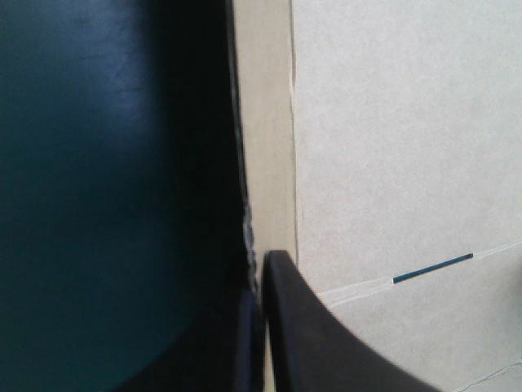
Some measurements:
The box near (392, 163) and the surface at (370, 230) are 0.037 meters apart.
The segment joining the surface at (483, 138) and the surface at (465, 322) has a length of 0.121 meters.
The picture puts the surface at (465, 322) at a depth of 0.263 meters.
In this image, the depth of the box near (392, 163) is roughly 0.211 meters.
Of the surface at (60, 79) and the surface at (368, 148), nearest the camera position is the surface at (60, 79).
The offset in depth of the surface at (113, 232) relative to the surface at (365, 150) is -0.039 meters.
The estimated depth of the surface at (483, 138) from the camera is 0.232 meters.
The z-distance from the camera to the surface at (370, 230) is 0.216 meters.
